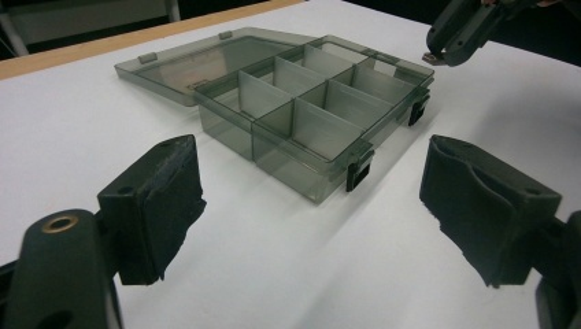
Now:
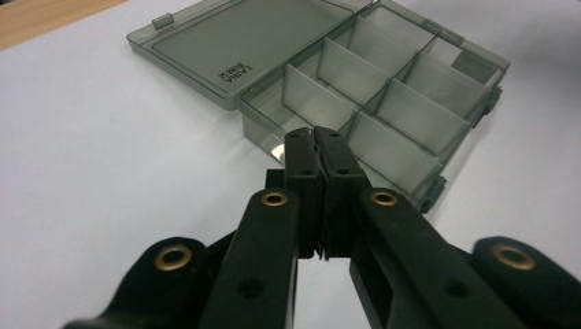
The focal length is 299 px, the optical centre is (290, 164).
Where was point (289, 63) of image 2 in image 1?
[241, 70]
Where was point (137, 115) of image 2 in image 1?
[112, 118]
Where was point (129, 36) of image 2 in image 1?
[117, 65]
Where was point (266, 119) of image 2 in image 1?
[214, 102]
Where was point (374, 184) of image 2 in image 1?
[318, 165]
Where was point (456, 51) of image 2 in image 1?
[393, 68]
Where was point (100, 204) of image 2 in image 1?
[62, 177]
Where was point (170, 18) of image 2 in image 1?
[154, 56]
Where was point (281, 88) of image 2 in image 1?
[237, 96]
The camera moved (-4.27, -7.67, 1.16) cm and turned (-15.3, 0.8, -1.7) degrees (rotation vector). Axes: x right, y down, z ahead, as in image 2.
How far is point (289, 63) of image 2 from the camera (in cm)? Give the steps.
Match in image 1: (241, 70)
Lens distortion: small
Corrected for the turn = (241, 70) rotated by (15.3, -0.8, 1.7) degrees = (234, -31)
Disparity in y = -31 - 63 = -94 px
Pixels from centre = -31 - 164 = -195 px
Depth = (focal length · move down - pixels from centre · move ahead) / disparity = (299 · (-7.67) - (-195) · 1.16) / (-94) = (-2293.33 - (-226.2)) / (-94) = -2067.13 / (-94) = 22.0 cm
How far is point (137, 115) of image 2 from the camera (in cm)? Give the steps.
Match in image 1: (112, 118)
Lens distortion: small
Corrected for the turn = (112, 118) rotated by (15.3, -0.8, 1.7) degrees = (94, 24)
Disparity in y = 24 - 115 = -91 px
Pixels from centre = 24 - 164 = -140 px
Depth = (focal length · move down - pixels from centre · move ahead) / disparity = (299 · (-7.67) - (-140) · 1.16) / (-91) = (-2293.33 - (-162.4)) / (-91) = -2130.93 / (-91) = 23.4 cm
